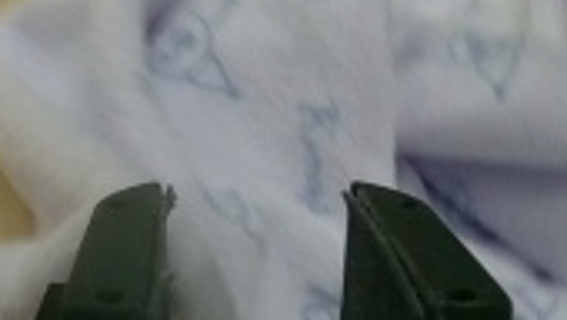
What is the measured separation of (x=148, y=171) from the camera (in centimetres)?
14.1

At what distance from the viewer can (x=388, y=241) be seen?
8.9cm

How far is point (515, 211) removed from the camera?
20.3 centimetres

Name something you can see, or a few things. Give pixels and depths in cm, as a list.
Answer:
- towel (315, 81): 17.9 cm

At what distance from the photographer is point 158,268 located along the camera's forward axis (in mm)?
82

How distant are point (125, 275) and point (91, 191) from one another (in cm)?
5.6

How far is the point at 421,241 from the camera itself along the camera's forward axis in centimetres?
8.8

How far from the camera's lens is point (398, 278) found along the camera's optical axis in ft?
0.273

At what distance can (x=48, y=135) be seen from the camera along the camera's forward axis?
139 millimetres

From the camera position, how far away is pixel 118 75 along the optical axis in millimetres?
160

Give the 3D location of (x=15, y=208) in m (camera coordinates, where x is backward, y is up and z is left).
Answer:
(-0.169, -0.012, 0.065)

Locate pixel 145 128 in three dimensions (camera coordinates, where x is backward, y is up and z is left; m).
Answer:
(-0.149, 0.007, 0.029)
